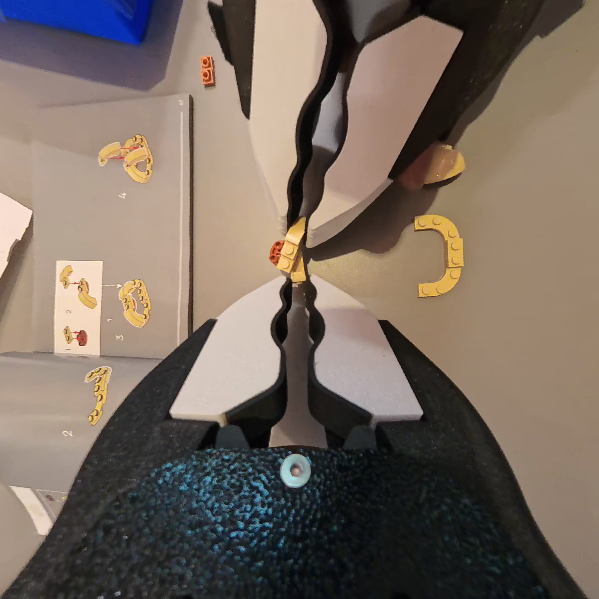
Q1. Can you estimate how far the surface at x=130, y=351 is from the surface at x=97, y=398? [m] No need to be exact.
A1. Estimated: 0.04 m.

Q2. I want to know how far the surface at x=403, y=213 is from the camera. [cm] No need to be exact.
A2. Looks like 15 cm.

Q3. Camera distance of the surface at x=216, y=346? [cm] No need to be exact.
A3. About 8 cm from the camera.

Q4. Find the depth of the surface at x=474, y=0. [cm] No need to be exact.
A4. I'd estimate 7 cm.

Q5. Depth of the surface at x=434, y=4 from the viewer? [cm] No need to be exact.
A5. Maybe 7 cm.

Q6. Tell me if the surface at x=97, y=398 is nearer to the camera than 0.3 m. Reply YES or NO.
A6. YES

